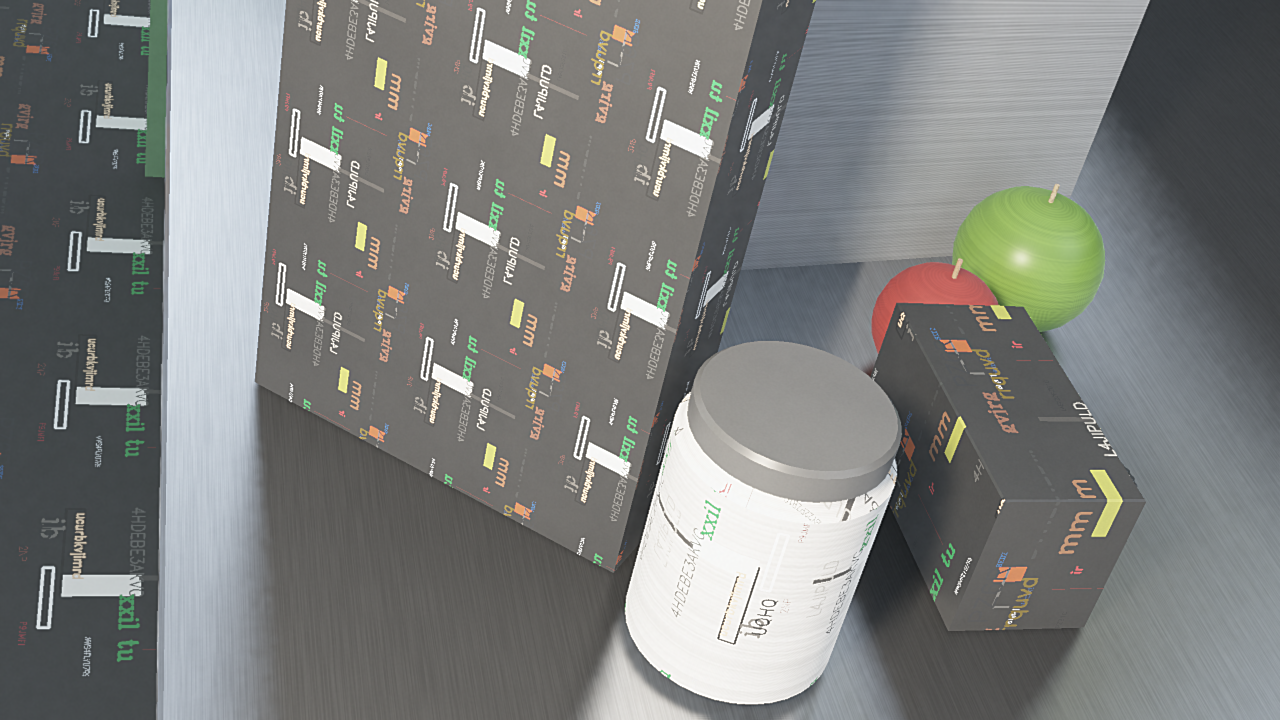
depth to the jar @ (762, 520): 62.0 centimetres
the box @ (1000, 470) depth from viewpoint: 70.8 centimetres
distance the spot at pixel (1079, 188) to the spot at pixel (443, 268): 51.9 centimetres
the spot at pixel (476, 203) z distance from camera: 66.8 centimetres
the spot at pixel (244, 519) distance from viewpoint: 71.0 centimetres
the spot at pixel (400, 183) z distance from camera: 68.2 centimetres
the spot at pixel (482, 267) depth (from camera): 68.2 centimetres
